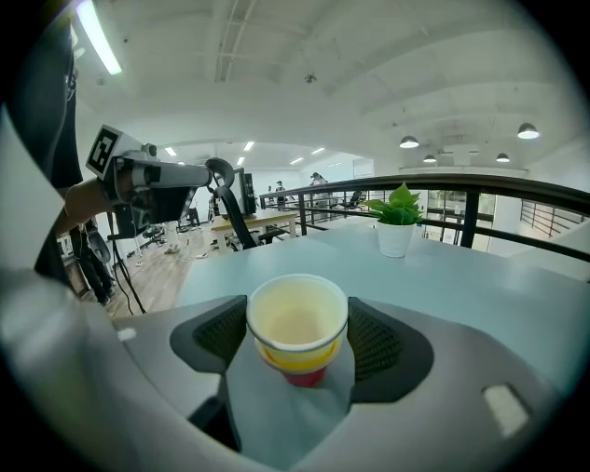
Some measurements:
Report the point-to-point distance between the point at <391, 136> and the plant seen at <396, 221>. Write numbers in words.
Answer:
six hundred twenty-three centimetres
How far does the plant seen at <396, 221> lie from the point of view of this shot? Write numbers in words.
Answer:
thirty-four centimetres
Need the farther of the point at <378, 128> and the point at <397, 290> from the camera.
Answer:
the point at <378, 128>
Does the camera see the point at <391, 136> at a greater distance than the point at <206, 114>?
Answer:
yes
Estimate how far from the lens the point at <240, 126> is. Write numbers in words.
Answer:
two hundred thirty-eight centimetres
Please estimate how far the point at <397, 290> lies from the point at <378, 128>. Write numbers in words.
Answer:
five hundred eighty centimetres
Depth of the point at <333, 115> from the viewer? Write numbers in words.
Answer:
three hundred nine centimetres
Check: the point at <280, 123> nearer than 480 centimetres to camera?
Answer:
yes
